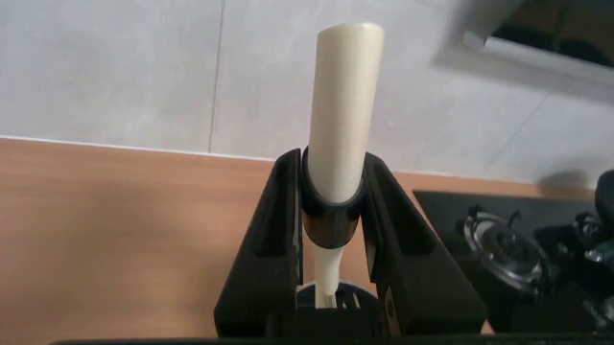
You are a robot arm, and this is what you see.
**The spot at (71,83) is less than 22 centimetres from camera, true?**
Nope

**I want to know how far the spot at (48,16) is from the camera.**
42.4 centimetres

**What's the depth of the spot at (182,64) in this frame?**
50.8 centimetres

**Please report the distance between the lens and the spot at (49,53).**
45.9 centimetres

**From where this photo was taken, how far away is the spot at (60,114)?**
52.5 centimetres

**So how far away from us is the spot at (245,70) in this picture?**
52.7 centimetres

